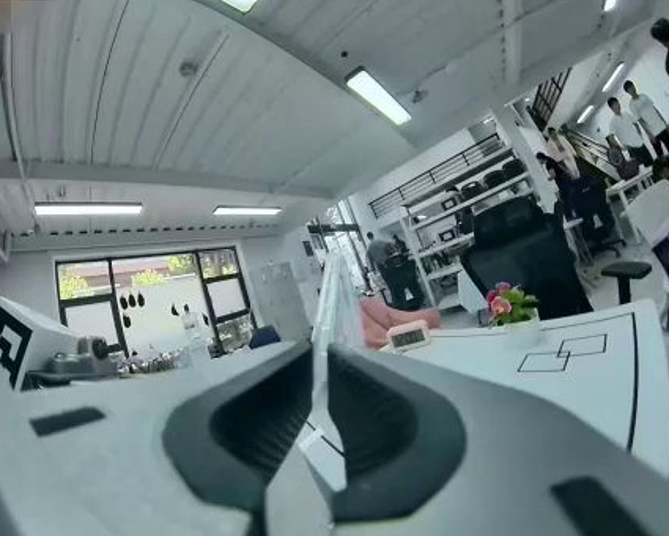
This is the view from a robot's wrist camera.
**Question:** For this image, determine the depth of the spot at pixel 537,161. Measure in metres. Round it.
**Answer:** It's about 2.54 metres away.

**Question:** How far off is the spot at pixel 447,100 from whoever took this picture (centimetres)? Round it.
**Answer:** About 271 centimetres from the camera.

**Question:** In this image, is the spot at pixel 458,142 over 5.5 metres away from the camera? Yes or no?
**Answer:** No.

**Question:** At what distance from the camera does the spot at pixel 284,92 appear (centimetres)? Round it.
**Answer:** 184 centimetres, roughly.

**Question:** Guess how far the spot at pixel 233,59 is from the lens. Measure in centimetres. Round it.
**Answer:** Depth: 132 centimetres.

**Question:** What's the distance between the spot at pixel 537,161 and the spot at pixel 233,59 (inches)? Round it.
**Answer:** My estimate is 152 inches.

